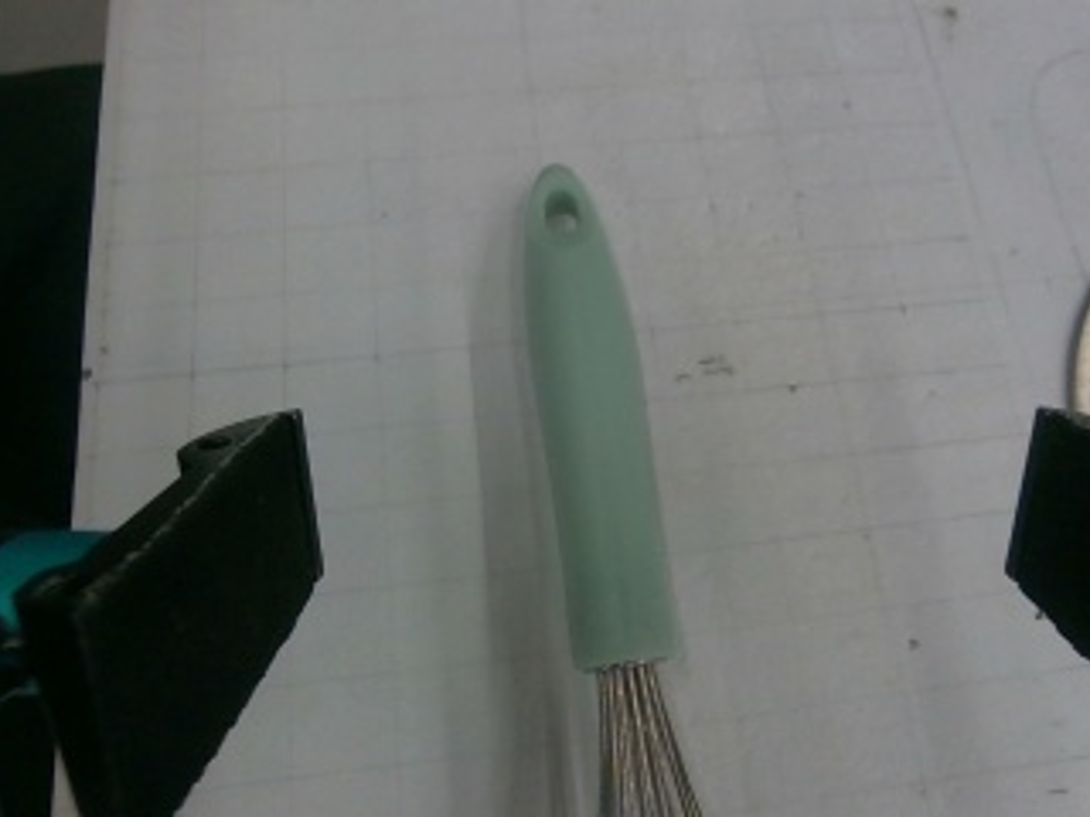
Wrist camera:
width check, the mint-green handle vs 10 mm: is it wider yep
